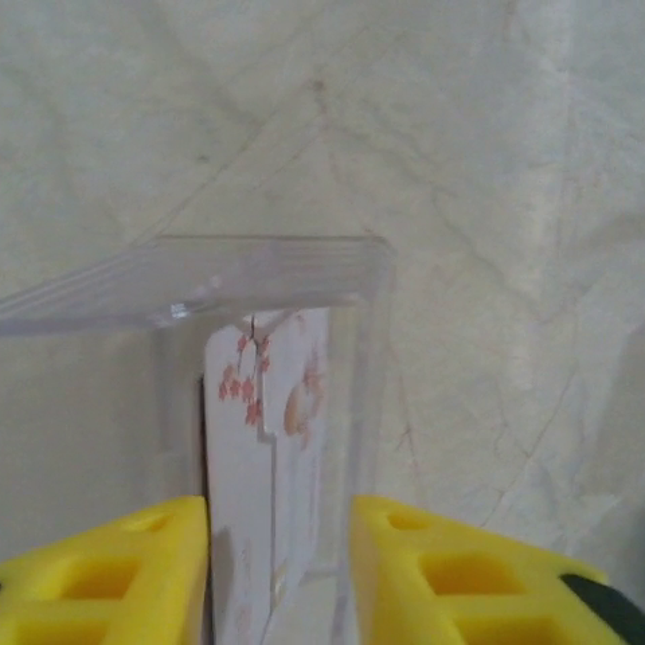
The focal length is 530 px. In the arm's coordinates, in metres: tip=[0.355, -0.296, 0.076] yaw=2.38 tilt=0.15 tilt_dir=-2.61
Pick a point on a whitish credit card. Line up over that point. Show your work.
Whitish credit card: pixel (268, 444)
Spot straight below the gripper: (272, 463)
Error right in the image ≈ -0.001 m
Error up in the image ≈ 0.003 m
Image right, in the arm's axes = (cos(yaw), sin(yaw)) = (cos(2.38), sin(2.38)) = (-0.724, 0.690)
Image up, in the arm's axes = (-sin(yaw), cos(yaw)) = (-0.690, -0.724)
Move = error right · image right + error up · image up = -0.001 · (-0.724, 0.690) + 0.003 · (-0.690, -0.724) = (-0.001, -0.003) m
Goal = tip + move = (0.355, -0.296) + (-0.001, -0.003) = (0.354, -0.299) m
Length of the move = √((-0.001)² + (-0.003)²) = 0.003 m
Already lined up (within 0.02 m)? 0.003 < 0.02, so yes
